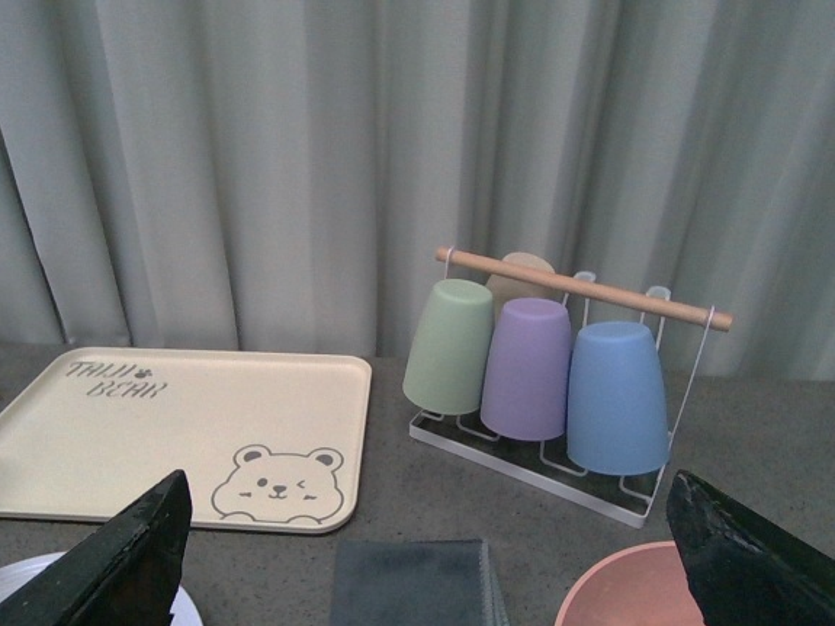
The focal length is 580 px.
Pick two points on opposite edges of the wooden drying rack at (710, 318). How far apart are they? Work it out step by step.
Real size ≈ 25.9 cm
Edges: (438, 250), (731, 323)
Size in pixels = √((731 − 438)² + (323 − 250)²) = 302 px
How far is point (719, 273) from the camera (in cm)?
66.6
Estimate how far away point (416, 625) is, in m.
0.40
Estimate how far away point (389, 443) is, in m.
0.58
